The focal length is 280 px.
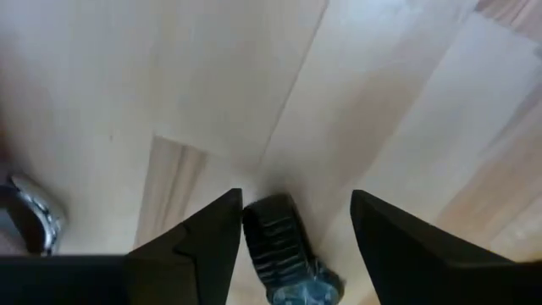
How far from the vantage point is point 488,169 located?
0.383 ft

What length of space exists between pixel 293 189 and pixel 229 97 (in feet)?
0.158

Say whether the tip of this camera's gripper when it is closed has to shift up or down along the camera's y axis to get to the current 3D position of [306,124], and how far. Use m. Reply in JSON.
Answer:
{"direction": "up", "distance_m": 0.030}

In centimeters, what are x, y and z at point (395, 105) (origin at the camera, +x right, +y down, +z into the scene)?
(4.6, -1.8, 10.3)

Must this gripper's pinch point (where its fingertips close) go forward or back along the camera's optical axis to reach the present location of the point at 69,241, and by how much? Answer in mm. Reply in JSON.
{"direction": "forward", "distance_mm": 27}

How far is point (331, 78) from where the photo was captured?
0.098 metres

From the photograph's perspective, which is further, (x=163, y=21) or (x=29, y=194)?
(x=29, y=194)

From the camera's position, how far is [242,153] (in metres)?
0.112

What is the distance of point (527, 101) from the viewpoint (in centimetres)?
10.2

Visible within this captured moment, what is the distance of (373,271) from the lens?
8.7 centimetres

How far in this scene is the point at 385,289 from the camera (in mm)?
80

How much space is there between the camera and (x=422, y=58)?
94 mm

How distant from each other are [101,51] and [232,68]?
45 mm

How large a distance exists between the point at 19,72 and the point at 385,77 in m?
0.129

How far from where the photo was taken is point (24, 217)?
0.375 ft

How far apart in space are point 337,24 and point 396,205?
0.083 metres

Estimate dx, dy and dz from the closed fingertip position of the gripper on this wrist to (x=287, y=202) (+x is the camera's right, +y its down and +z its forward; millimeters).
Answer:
(-4, 2, 4)

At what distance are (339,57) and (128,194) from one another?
10.5 centimetres

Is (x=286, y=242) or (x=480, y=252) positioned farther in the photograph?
(x=286, y=242)

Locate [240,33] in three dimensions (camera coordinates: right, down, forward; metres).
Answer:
(-0.010, -0.040, 0.090)

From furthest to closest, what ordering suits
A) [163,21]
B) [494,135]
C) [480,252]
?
1. [494,135]
2. [163,21]
3. [480,252]

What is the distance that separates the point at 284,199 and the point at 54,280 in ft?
0.282

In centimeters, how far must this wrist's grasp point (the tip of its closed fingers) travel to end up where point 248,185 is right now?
2.4

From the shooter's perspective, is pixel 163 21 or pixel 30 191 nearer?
pixel 163 21

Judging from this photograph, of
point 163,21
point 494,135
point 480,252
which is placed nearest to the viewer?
point 480,252

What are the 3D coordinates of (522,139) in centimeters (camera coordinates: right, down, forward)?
(10.1, -0.6, 10.9)

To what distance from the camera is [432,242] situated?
64mm
